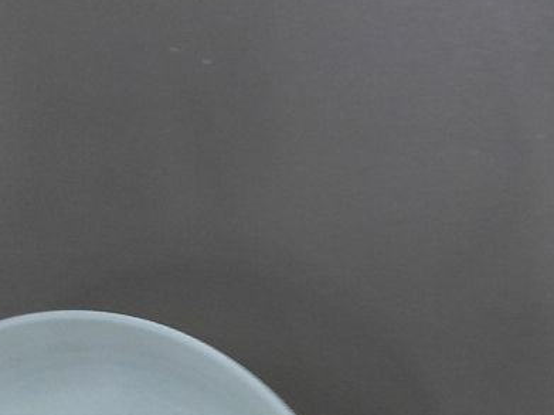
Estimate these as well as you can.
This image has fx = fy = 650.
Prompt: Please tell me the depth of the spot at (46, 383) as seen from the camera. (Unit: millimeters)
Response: Roughly 244 mm.

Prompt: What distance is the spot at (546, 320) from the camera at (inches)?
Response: It's roughly 8.7 in from the lens.

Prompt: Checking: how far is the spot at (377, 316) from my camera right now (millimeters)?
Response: Its depth is about 234 mm.

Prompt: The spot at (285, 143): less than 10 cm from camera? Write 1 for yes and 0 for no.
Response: 0

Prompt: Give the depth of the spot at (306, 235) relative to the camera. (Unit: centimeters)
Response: The spot at (306, 235) sits about 24.6 cm away.

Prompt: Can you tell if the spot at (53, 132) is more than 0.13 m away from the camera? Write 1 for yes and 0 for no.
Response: 1

